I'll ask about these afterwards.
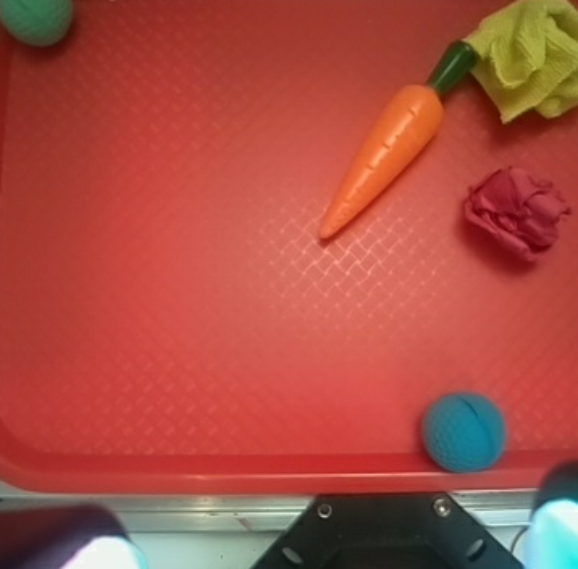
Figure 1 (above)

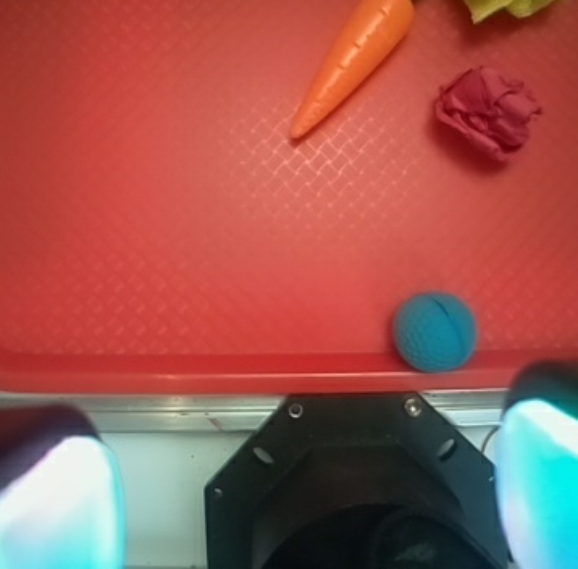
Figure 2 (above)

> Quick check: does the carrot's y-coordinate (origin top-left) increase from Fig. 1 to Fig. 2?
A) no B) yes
A
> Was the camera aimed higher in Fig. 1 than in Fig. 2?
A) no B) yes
B
